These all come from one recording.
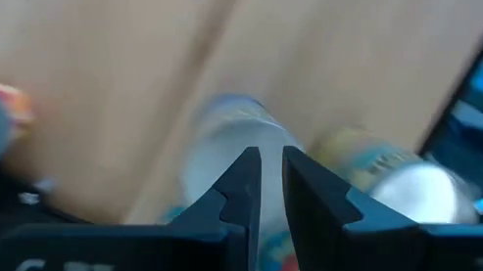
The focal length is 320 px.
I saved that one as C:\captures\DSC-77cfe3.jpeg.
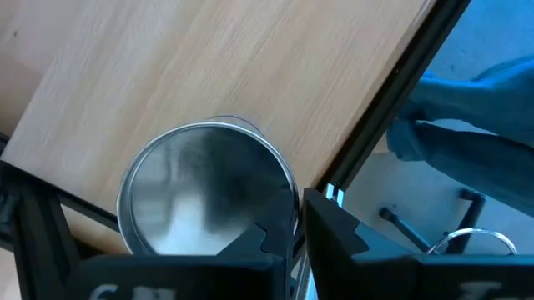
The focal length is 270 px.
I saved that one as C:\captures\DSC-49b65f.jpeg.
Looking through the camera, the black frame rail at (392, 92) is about 0.242 m away.
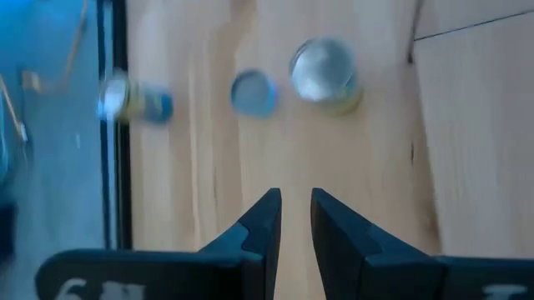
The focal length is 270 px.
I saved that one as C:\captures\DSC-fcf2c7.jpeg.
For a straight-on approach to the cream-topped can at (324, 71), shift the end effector 0.046 m right and 0.039 m up.
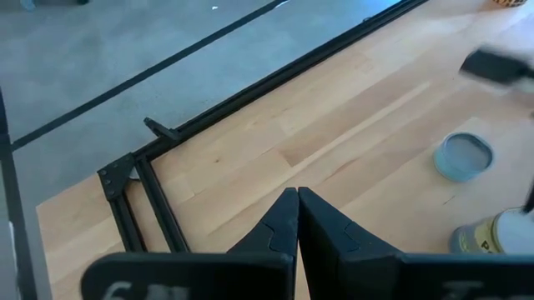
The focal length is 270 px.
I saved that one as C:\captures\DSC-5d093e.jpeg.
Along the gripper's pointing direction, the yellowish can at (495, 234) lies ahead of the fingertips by 0.126 m.
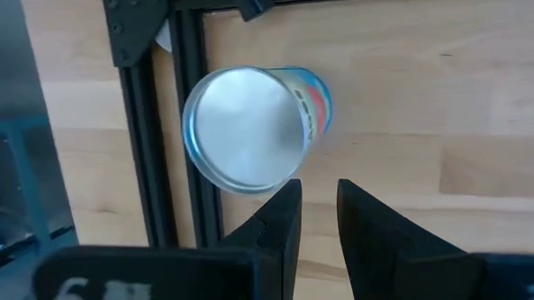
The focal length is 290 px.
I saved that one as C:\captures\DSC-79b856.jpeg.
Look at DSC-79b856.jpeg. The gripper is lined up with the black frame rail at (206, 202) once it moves 0.089 m left and 0.091 m down.
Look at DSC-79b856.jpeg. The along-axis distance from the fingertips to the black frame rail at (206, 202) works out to 0.138 m.
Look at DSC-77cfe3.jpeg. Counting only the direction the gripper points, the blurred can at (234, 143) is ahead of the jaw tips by 0.049 m.
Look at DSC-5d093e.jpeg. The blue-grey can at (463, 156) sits 0.377 m from the gripper's fingertips.
